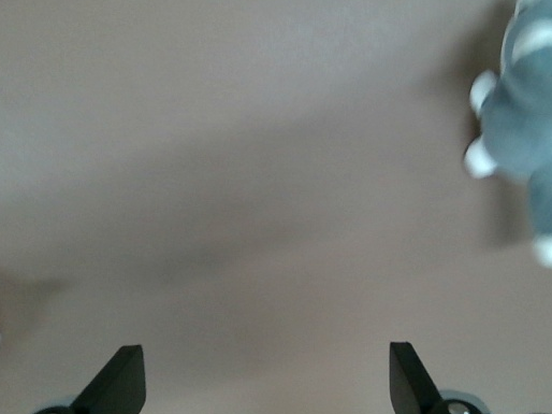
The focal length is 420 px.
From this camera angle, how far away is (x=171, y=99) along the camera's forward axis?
465 mm

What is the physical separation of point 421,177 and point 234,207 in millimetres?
224

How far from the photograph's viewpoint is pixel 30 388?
58.4 centimetres

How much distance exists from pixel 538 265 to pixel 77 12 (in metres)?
0.61

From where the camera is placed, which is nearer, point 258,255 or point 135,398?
point 135,398

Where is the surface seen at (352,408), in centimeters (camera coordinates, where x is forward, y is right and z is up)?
(58.3, 10.8, -28.2)

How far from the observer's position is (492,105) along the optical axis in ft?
1.34

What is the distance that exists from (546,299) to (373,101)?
347 millimetres

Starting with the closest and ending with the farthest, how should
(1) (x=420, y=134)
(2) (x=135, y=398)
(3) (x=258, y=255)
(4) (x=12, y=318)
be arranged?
(2) (x=135, y=398), (1) (x=420, y=134), (3) (x=258, y=255), (4) (x=12, y=318)

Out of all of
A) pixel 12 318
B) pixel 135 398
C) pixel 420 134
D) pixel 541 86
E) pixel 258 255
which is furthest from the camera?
pixel 12 318

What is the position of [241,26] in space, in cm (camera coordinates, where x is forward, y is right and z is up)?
(44.0, -3.7, 19.3)

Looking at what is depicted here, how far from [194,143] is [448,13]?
0.31 m

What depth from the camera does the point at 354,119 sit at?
46.6 cm

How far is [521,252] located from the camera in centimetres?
50.6

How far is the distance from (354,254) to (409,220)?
7.8 centimetres

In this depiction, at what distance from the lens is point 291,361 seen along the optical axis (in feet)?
1.84

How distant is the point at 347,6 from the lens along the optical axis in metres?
0.43

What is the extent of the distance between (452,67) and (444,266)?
0.24 meters

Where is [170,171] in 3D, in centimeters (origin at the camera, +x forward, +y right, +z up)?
(49.0, -12.3, 4.1)

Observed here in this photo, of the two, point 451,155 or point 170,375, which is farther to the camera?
point 170,375

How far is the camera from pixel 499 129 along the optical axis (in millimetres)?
406

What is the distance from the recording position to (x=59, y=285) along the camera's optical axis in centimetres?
53.8

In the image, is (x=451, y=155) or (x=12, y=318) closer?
(x=451, y=155)
